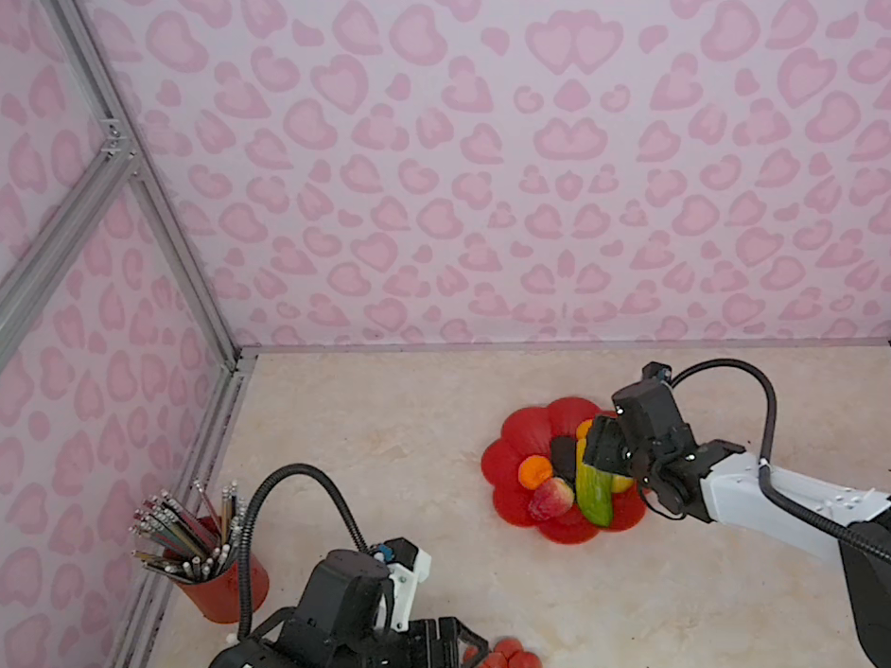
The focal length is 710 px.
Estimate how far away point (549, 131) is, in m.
0.98
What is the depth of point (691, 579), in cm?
95.9
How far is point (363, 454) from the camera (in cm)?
109.6
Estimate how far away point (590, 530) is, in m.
0.97
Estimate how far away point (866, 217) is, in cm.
108.4
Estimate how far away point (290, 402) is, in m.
1.18
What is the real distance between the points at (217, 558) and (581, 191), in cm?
69.8
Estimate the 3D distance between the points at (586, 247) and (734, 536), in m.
0.49
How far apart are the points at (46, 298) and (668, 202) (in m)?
0.81
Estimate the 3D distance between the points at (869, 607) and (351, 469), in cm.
76.7
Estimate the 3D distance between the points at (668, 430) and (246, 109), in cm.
69.9
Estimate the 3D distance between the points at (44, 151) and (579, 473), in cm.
76.1
